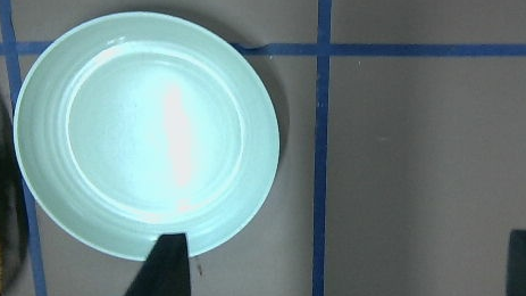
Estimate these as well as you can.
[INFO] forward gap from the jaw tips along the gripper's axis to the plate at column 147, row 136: 26 cm.
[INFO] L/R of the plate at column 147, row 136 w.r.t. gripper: Left.
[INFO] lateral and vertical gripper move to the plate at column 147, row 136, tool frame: 15 cm to the left, 3 cm down.
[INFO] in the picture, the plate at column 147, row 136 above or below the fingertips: Above.
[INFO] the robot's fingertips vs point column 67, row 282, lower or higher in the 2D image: Higher.
